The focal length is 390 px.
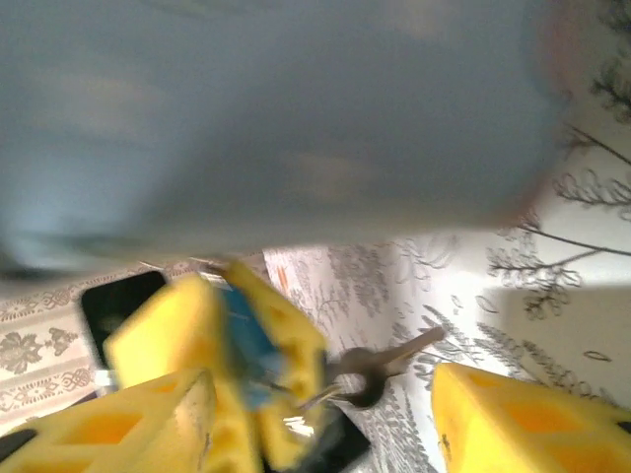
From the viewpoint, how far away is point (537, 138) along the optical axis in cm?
7.0

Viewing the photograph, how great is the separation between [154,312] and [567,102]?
0.104 meters

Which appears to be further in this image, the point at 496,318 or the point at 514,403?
the point at 496,318

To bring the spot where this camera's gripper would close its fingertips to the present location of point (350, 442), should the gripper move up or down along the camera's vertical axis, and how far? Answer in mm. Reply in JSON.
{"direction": "down", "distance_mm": 44}

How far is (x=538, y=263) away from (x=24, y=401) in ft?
2.642

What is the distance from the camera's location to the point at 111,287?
0.179 metres

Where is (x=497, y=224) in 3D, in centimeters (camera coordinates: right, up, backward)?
(4.0, 0.3, -8.7)

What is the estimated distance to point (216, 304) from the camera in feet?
0.318

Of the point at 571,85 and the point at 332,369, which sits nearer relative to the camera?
the point at 571,85

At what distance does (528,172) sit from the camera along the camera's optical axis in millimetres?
75

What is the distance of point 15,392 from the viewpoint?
623 mm

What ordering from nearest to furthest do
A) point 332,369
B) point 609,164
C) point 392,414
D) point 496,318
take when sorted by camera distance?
1. point 609,164
2. point 496,318
3. point 332,369
4. point 392,414

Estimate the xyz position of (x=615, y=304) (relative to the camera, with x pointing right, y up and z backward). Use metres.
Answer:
(0.050, -0.012, -0.064)

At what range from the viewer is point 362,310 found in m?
0.200

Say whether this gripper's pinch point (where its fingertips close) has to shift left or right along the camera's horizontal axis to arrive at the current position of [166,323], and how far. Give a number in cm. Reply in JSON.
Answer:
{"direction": "left", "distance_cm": 4.1}

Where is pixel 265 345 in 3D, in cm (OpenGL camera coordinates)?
(-1.3, -2.7, -9.5)

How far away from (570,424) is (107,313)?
6.84 inches

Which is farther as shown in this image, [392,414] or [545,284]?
[392,414]

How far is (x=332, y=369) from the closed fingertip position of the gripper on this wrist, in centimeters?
3.4

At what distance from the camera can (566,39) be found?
6.1 centimetres

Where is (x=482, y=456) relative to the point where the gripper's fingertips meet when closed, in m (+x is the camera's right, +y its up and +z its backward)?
(0.028, -0.004, 0.025)

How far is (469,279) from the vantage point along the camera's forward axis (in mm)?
102

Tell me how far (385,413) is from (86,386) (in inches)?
25.09

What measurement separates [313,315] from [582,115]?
29.8cm

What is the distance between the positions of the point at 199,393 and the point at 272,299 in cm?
3.2

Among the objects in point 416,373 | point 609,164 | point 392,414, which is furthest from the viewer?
point 392,414

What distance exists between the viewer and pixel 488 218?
8.5 centimetres
